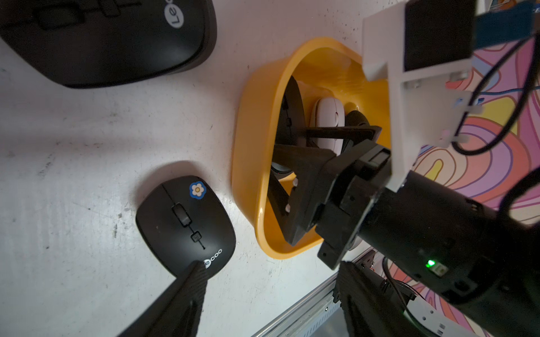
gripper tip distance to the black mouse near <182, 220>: 3.1 inches
